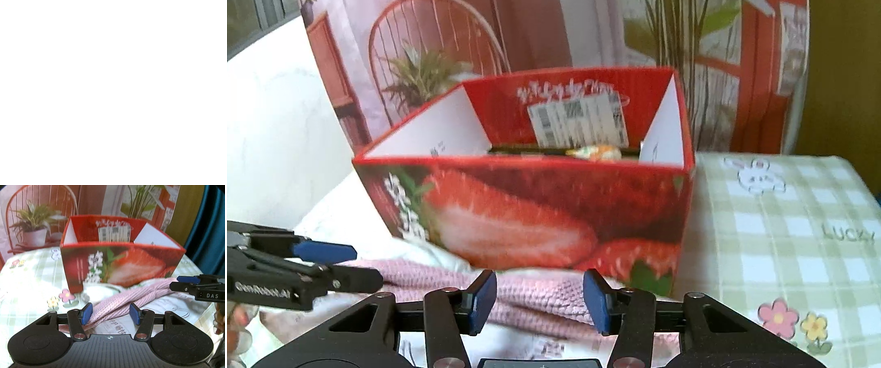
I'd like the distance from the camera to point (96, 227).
Approx. 34 centimeters.
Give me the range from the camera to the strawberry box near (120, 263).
Approx. 20 centimeters.
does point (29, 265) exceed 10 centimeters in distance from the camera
Yep.
